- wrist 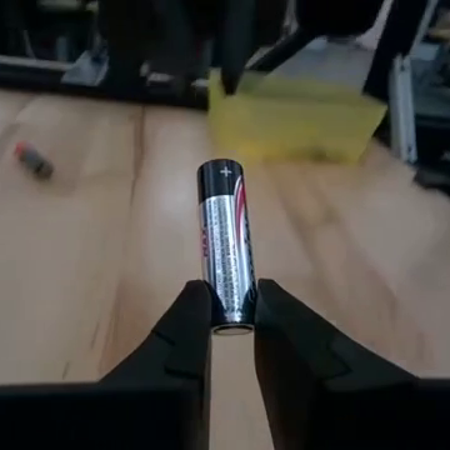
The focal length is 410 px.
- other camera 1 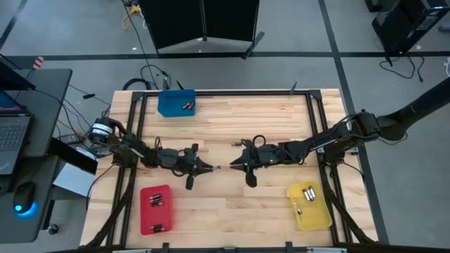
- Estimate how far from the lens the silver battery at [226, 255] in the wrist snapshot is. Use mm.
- about 99 mm
